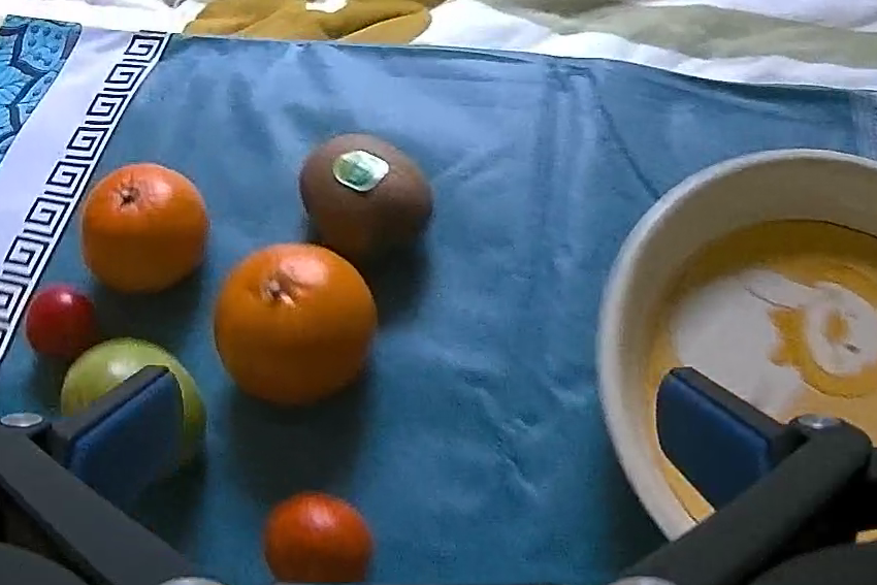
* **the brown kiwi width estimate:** 5.0 centimetres
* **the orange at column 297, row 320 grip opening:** 5.9 centimetres
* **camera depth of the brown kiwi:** 31.2 centimetres
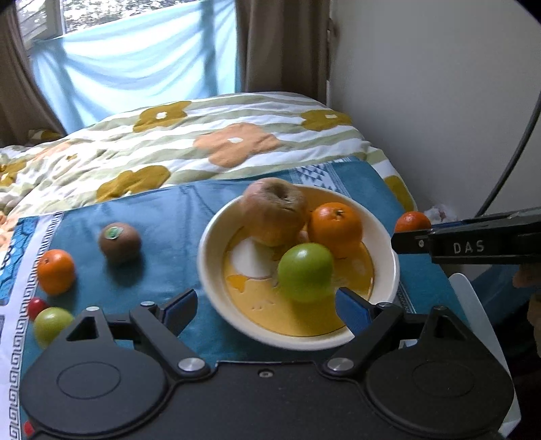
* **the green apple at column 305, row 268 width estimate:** 4.8 centimetres
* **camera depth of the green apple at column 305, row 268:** 20.6 centimetres
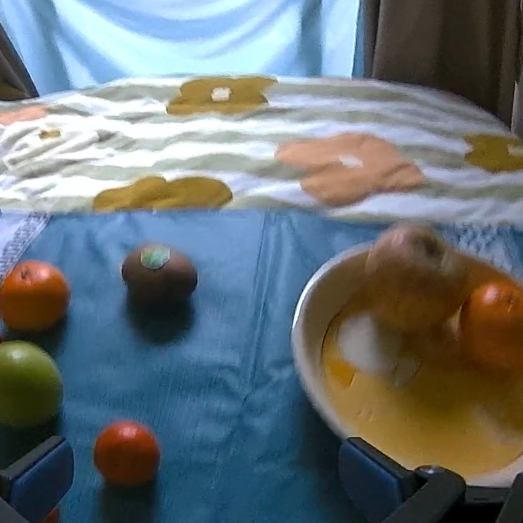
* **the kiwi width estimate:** 5.5 centimetres
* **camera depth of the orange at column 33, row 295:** 32.8 centimetres
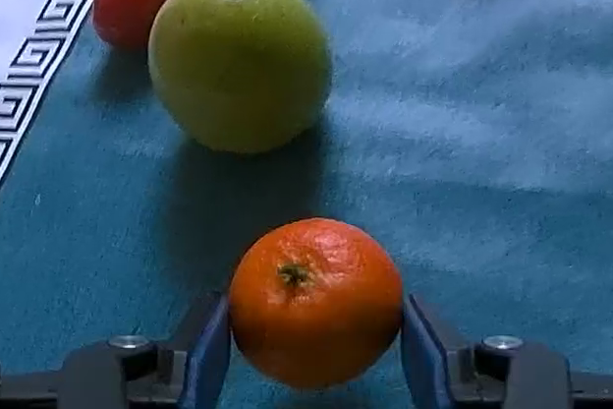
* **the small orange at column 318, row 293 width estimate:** 3.3 centimetres
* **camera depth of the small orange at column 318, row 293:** 13.1 centimetres
